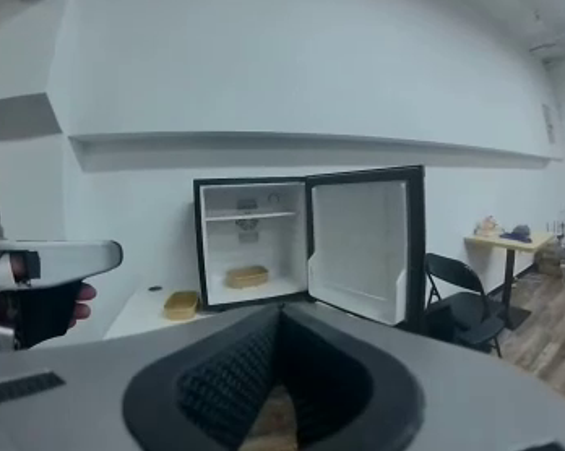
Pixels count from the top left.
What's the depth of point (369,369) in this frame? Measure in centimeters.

7.0 centimeters

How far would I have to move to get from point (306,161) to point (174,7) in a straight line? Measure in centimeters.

107.2 centimeters

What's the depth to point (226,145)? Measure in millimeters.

1178 millimeters

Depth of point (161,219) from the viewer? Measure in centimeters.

113.3 centimeters

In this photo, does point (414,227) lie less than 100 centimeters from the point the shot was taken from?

yes

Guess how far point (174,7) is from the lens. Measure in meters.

0.866 meters

